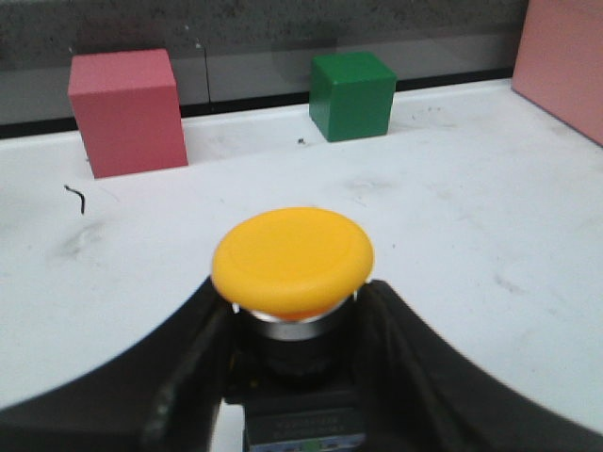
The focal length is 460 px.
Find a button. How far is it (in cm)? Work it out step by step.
Location: (289, 263)
Opposite edges: (213, 263), (372, 263)
Size in pixels = 372 - 213 = 159 px
True size ≈ 3.6 cm
Depth = focal length * true size / size in pixels = 460 * 3.6 / 159 = 10.4 cm
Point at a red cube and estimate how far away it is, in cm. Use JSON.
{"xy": [122, 91], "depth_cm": 26.8}
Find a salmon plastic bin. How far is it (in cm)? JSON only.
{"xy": [558, 74], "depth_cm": 36.8}
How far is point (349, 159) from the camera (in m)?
0.328
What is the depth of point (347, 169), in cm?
31.7
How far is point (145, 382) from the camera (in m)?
0.070
